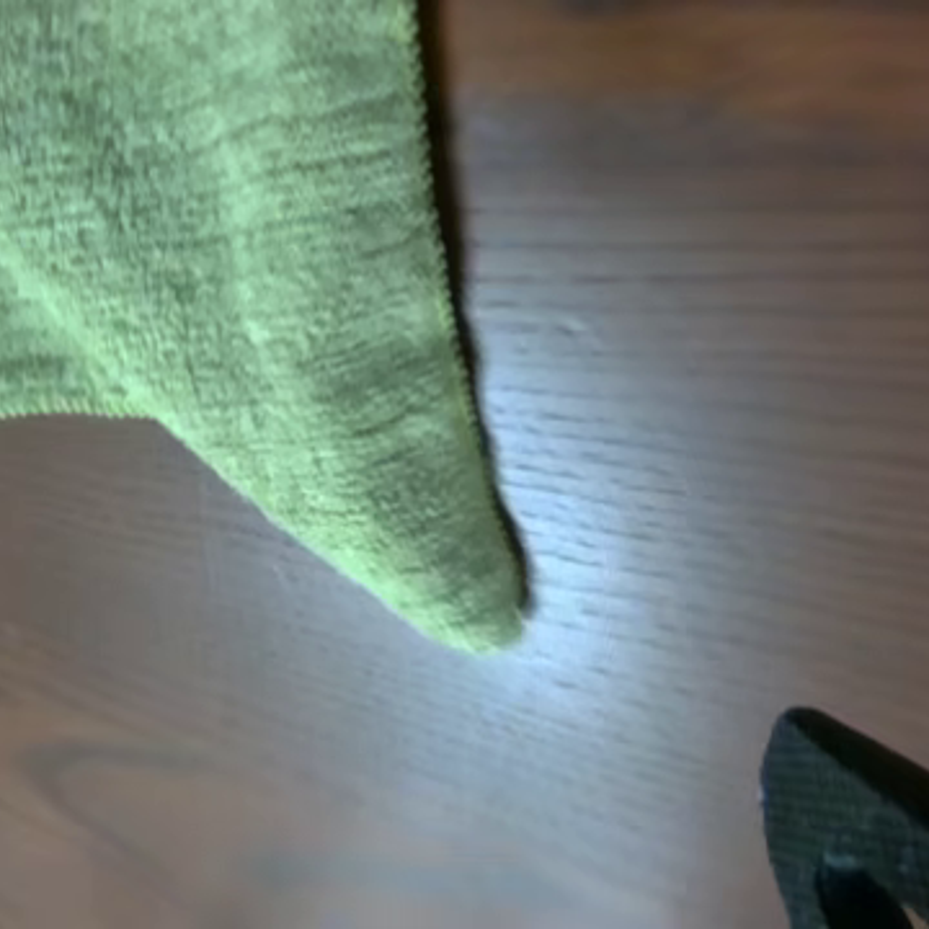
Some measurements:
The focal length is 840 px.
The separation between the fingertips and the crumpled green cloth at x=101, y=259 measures eleven centimetres.
